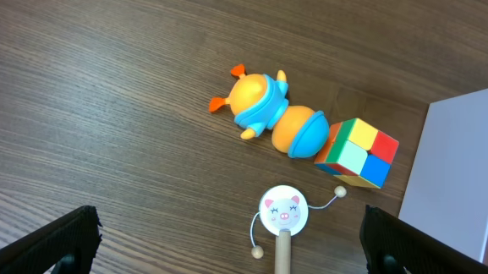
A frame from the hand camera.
The left/right gap between the gripper fingers and the colour cube near (x=355, y=156) measures 0.115 metres right.
The scene depth at the colour cube near (x=355, y=156) is 0.252 metres.
